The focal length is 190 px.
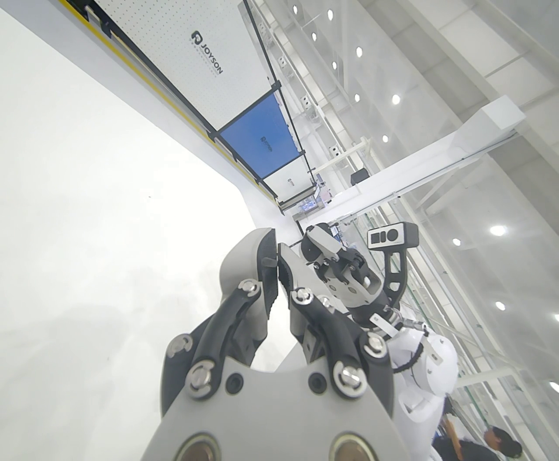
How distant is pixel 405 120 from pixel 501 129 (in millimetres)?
1635

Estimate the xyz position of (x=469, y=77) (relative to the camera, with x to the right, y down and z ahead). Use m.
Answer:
(2.352, -1.827, 2.309)

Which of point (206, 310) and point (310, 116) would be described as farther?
point (310, 116)

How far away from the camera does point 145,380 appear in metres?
0.200

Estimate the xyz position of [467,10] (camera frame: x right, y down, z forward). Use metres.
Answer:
(2.272, -2.561, 2.246)

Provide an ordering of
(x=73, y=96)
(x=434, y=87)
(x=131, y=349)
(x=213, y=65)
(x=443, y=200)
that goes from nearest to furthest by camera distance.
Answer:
(x=131, y=349), (x=73, y=96), (x=213, y=65), (x=434, y=87), (x=443, y=200)

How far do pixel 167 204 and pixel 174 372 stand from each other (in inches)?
12.75

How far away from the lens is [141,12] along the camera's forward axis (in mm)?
1067

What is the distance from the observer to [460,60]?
229.9 cm

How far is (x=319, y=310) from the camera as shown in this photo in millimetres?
79

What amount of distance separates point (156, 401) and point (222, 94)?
6.240 ft

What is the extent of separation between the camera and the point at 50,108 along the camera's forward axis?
220mm

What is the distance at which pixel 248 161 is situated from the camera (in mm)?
2381

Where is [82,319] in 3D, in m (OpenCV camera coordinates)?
(-0.169, 0.079, 0.175)

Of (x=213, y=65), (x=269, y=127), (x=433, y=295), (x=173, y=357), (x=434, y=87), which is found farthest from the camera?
(x=433, y=295)

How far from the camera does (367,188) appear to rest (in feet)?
9.681

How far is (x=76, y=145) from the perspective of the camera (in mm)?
230

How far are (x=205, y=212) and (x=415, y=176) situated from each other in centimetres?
302.7

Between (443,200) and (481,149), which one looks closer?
(481,149)

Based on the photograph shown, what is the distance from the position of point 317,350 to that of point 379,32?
15.149 ft

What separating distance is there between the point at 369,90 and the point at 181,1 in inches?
147.47

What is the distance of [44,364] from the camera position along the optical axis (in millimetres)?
144

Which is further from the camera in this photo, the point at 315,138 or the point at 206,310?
the point at 315,138
